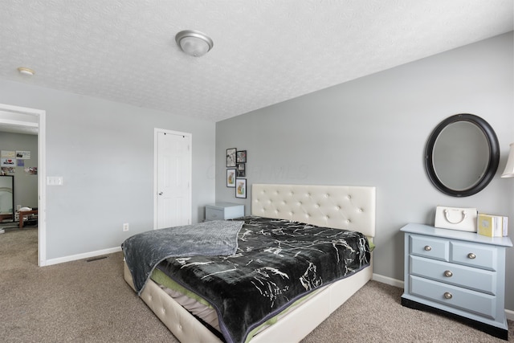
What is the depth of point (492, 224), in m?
1.921
